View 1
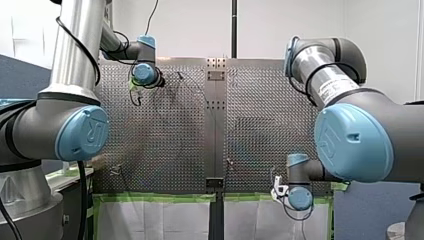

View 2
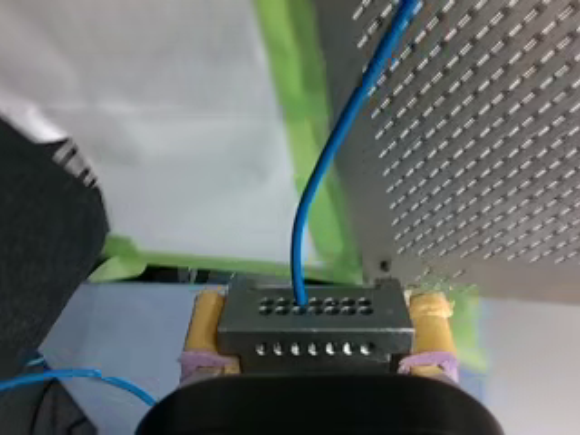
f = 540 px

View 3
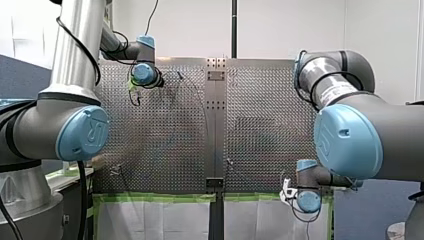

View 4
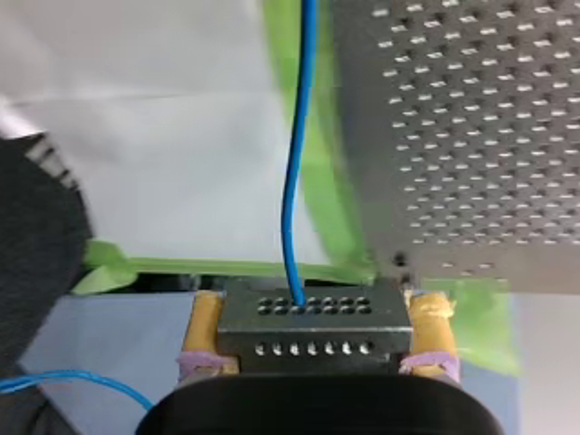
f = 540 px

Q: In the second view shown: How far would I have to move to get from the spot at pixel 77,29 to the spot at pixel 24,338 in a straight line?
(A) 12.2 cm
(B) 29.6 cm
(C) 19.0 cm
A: (B)
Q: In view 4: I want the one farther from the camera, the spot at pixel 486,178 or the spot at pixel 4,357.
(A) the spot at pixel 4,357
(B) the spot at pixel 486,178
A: (A)
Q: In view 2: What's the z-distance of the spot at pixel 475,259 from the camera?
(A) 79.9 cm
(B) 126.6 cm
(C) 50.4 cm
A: (C)
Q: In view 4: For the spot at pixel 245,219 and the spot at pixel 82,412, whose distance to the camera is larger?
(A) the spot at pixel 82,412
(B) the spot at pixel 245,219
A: (A)
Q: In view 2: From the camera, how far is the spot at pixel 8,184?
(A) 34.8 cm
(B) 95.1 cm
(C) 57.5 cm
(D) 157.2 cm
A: (C)
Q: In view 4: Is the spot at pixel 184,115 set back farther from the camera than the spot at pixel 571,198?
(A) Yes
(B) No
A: (A)
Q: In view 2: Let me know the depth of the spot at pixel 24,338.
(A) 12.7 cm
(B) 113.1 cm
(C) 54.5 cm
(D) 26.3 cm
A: (C)
